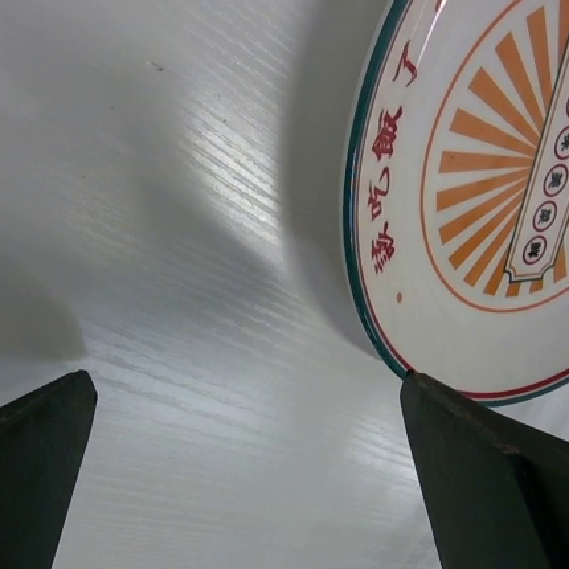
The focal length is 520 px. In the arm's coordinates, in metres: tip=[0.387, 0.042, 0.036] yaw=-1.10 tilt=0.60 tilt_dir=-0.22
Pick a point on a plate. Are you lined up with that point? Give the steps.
Plate: pixel (515, 184)
Spot straight below the gripper: (212, 340)
Offset right in the image ≈ 0.118 m
Offset up in the image ≈ 0.044 m
Image right, in the arm's axes = (cos(yaw), sin(yaw)) = (cos(-1.10), sin(-1.10)) = (0.454, -0.891)
Image up, in the arm's axes = (-sin(yaw), cos(yaw)) = (0.891, 0.454)
Move = offset right · image right + offset up · image up = 0.118 · (0.454, -0.891) + 0.044 · (0.891, 0.454) = (0.093, -0.085) m
Target = tip + move = (0.387, 0.042) + (0.093, -0.085) = (0.480, -0.043) m
Distance to move = √(0.093² + (-0.085)²) = 0.126 m
Lined up (within 0.02 m)? 0.126 ≥ 0.02, so no
